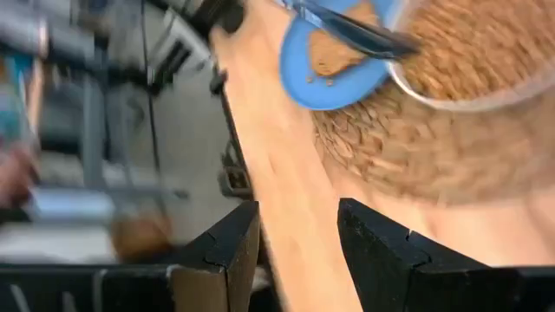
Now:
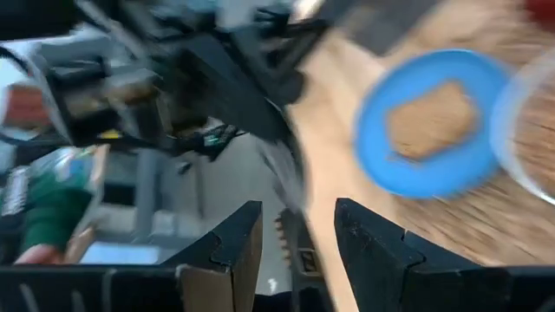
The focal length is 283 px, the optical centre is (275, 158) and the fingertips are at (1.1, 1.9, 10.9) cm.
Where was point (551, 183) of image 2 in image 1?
[424, 87]
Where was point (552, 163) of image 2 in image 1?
[426, 67]
